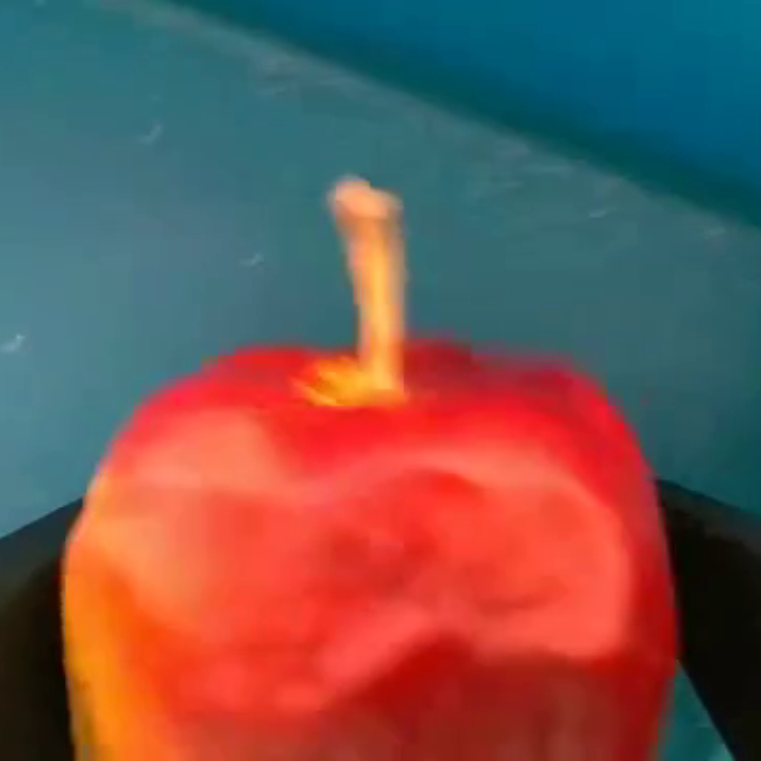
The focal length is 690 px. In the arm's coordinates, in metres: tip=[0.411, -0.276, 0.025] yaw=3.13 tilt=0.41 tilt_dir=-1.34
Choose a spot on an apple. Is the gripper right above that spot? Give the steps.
Apple: at (368, 561)
Spot straight below the gripper: (397, 500)
Error right in the image ≈ -0.002 m
Error up in the image ≈ 0.000 m
Image right, in the arm's axes = (cos(yaw), sin(yaw)) = (cos(3.13), sin(3.13)) = (-1.000, 0.012)
Image up, in the arm's axes = (-sin(yaw), cos(yaw)) = (-0.012, -1.000)
Move = error right * image right + error up * image up = -0.002 * (-1.000, 0.012) + 0.000 * (-0.012, -1.000) = (0.002, 0.000) m
Goal = tip + move = (0.411, -0.276) + (0.002, 0.000) = (0.413, -0.276) m
Length of the move = sqrt(0.002^2 + 0.000^2) = 0.002 m
Lined up (within 0.02 m)? 0.002 < 0.02, so yes
